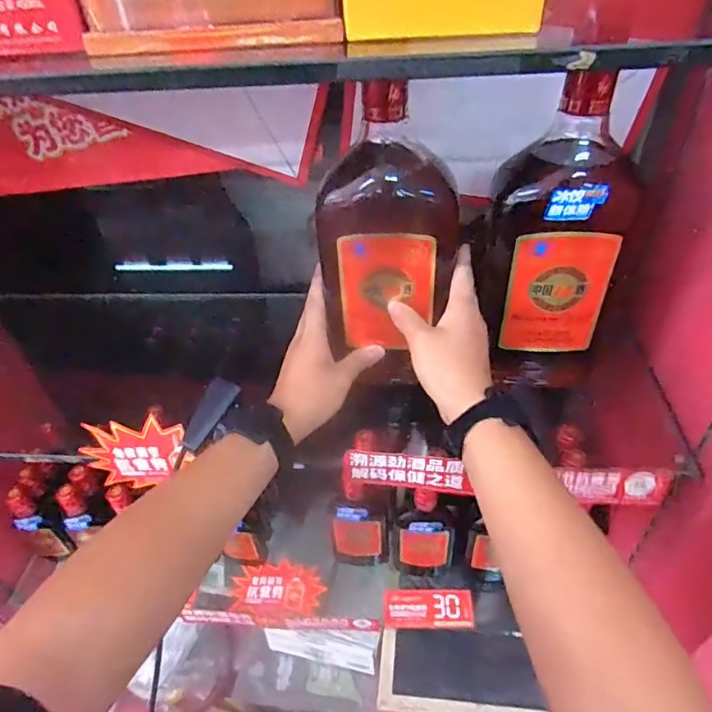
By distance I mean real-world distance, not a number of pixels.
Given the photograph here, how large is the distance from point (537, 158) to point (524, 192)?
26 millimetres

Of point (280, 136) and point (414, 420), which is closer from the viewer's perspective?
point (280, 136)

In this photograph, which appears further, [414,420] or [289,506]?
[289,506]

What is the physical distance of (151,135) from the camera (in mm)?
549

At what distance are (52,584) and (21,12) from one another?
1.035 feet

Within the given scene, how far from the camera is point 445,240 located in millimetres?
447

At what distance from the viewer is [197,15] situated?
26.3 centimetres

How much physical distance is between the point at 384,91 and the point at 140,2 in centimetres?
17.1

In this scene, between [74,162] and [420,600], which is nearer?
[74,162]

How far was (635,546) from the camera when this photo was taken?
0.58 m

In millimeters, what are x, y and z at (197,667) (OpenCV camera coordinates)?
(-250, 490, 817)

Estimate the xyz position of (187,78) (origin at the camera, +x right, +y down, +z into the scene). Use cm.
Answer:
(-8.2, -13.5, 25.3)

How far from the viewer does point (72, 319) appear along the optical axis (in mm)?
814

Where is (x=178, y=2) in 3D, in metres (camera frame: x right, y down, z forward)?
(-0.089, -0.178, 0.261)

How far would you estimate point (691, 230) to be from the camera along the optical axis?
1.546 ft

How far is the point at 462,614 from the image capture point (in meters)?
0.70

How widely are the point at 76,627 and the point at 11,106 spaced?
1.659 ft

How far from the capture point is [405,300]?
454mm

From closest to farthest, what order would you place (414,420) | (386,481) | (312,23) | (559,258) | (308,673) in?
1. (312,23)
2. (559,258)
3. (386,481)
4. (414,420)
5. (308,673)

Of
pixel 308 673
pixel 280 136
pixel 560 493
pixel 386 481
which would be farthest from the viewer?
pixel 308 673

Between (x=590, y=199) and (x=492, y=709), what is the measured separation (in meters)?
0.60

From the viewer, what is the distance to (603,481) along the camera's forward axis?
45.0 centimetres

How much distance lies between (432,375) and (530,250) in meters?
0.13
